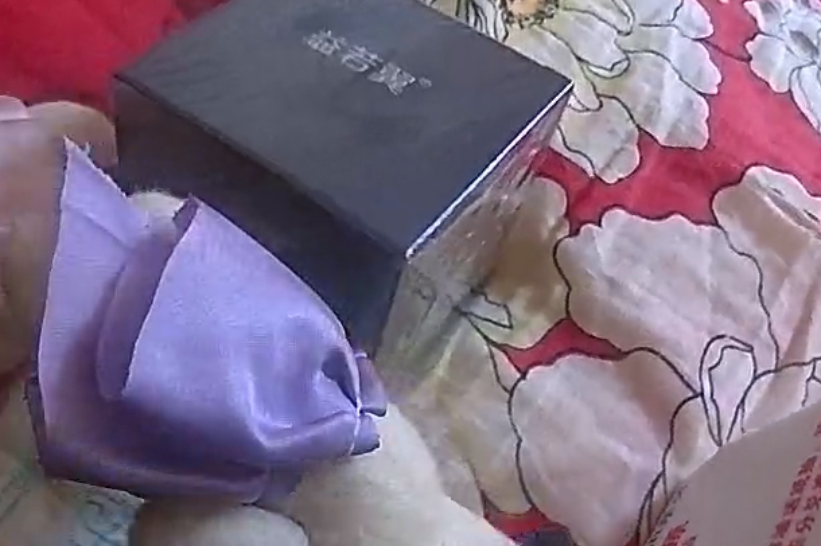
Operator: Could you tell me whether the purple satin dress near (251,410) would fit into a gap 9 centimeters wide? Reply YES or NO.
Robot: YES.
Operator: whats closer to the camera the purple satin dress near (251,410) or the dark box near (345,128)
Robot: The purple satin dress.
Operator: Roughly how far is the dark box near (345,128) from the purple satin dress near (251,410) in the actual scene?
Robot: 8.7 centimeters.
